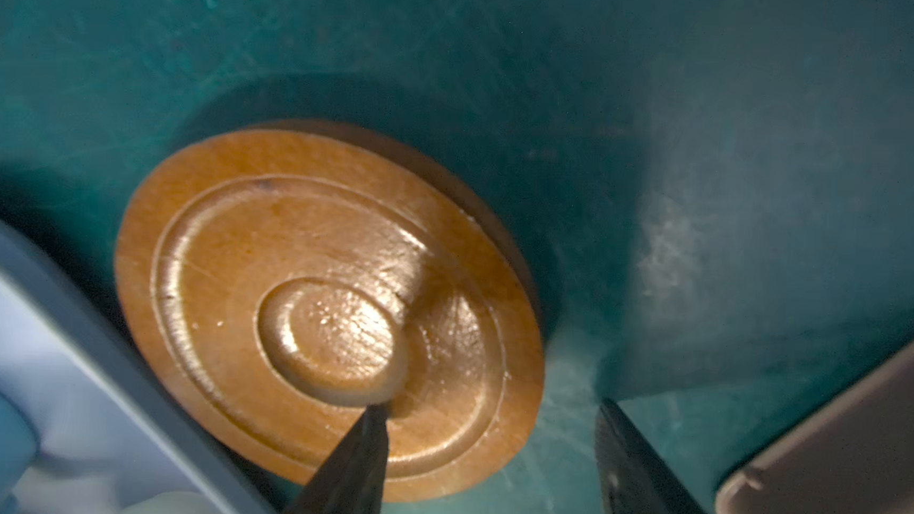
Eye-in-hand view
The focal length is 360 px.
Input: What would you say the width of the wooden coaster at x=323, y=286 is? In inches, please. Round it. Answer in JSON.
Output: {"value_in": 4}
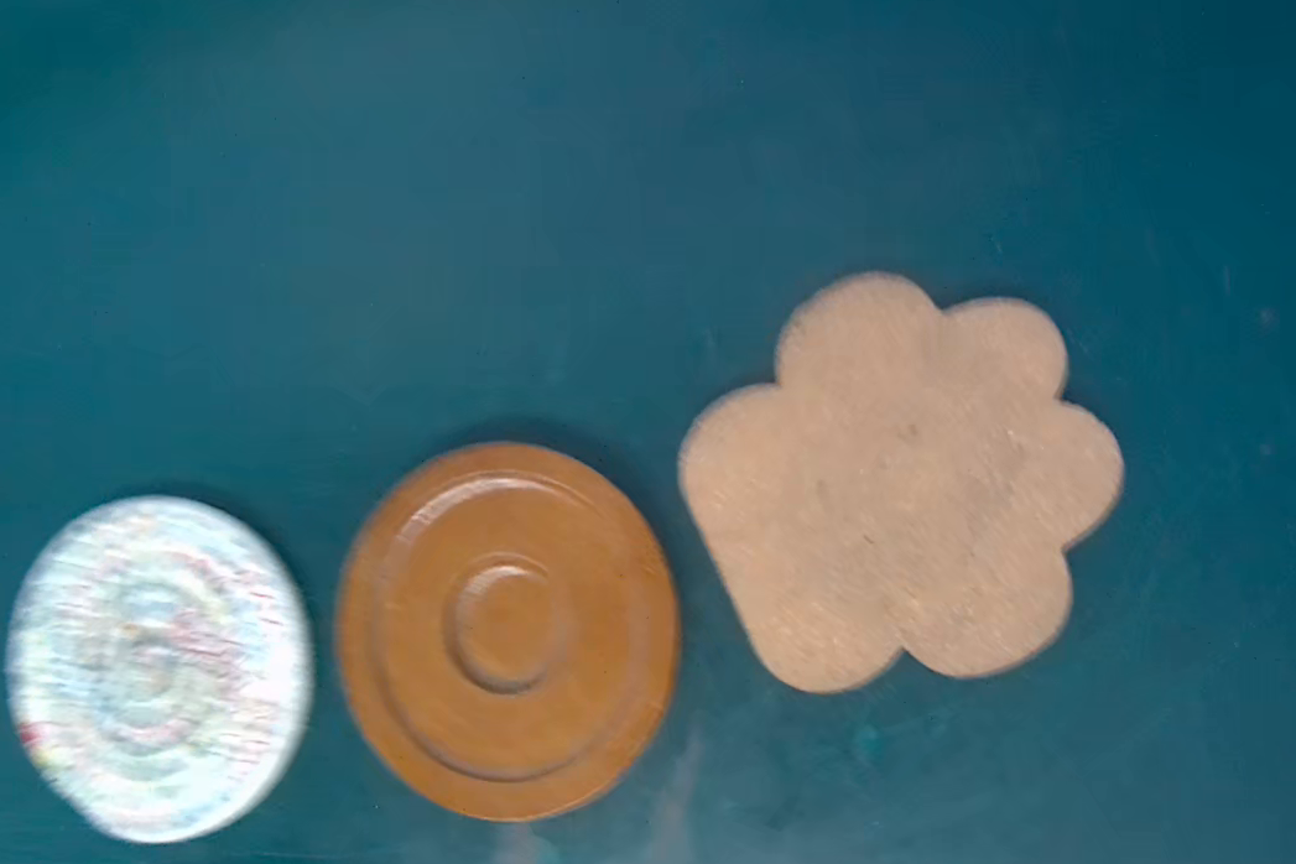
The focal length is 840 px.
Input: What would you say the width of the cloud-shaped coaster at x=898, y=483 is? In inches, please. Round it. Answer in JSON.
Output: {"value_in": 5}
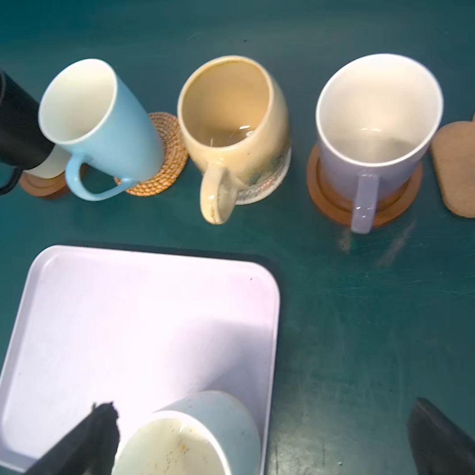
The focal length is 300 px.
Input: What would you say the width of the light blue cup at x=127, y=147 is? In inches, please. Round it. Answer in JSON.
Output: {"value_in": 3}
